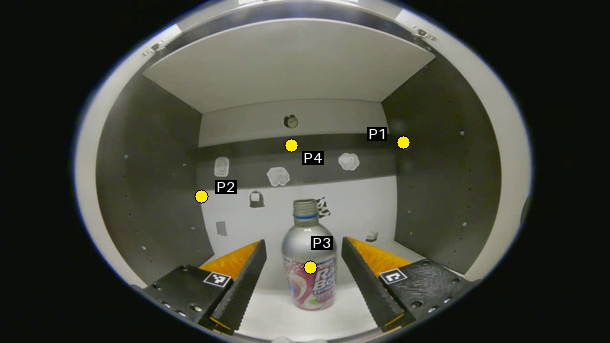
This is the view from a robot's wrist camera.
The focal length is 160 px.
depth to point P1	11.3 inches
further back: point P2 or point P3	Point P2
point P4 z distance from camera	12.7 inches
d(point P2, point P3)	12.3 inches
